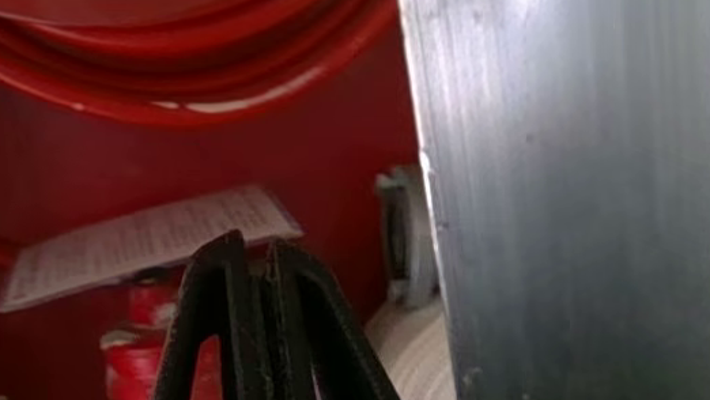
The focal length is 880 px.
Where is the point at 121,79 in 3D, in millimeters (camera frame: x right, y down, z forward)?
(-156, -80, 575)

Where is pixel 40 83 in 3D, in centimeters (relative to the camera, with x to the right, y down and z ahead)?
(-20.6, -7.7, 55.7)

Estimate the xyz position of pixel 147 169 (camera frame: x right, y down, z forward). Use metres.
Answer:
(-0.166, -0.025, 0.686)

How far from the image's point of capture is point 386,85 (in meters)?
0.718

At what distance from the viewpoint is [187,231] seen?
0.596 m

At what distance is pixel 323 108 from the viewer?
713 mm

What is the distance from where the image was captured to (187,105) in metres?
0.580

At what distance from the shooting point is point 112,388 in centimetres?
61.9

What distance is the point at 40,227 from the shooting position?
0.673 metres

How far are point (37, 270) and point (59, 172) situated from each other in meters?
0.113

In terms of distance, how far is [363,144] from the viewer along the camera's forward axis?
72.9 centimetres

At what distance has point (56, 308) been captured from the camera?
0.683 metres

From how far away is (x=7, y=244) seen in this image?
0.665 meters

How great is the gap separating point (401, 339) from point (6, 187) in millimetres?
326
